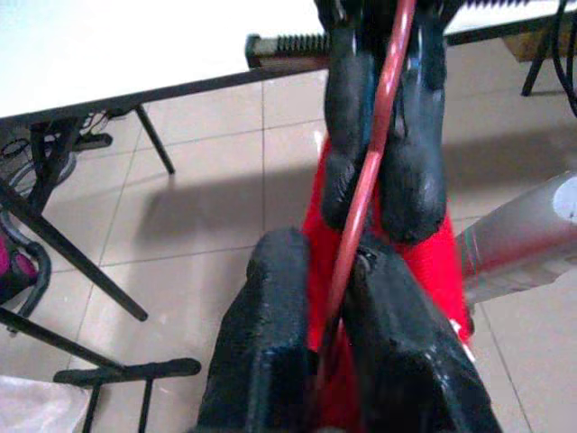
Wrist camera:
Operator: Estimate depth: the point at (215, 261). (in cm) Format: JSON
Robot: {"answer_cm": 106.0}
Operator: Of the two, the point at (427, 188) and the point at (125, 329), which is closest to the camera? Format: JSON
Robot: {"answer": "point at (427, 188)"}
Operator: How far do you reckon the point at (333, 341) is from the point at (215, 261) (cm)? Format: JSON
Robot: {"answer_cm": 100.9}
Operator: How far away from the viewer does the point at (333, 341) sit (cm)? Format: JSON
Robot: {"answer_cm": 8.1}
